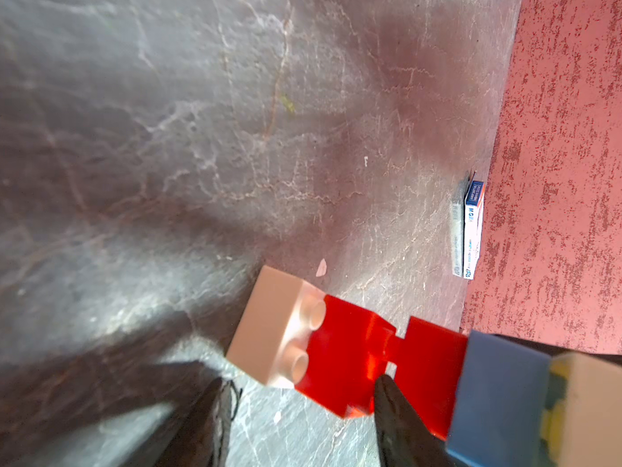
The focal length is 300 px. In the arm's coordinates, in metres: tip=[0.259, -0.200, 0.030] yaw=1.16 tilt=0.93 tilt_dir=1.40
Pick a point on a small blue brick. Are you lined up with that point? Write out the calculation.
Small blue brick: at (501, 393)
Spot straight below the gripper: (301, 392)
Offset right in the picture: about 0.023 m
Offset up in the picture: about 0.011 m
Picture right, in the arm's axes = (cos(yaw), sin(yaw)) = (cos(1.16), sin(1.16)) = (0.399, 0.917)
Picture up, in the arm's axes = (-sin(yaw), cos(yaw)) = (-0.917, 0.399)
Move = offset right * picture right + offset up * picture up = 0.023 * (0.399, 0.917) + 0.011 * (-0.917, 0.399) = (-0.001, 0.025) m
Target = tip + move = (0.259, -0.200) + (-0.001, 0.025) = (0.258, -0.175) m
Distance to move = sqrt((-0.001)^2 + 0.025^2) = 0.025 m
Lined up (within 0.02 m)? 0.025 >= 0.02, so no
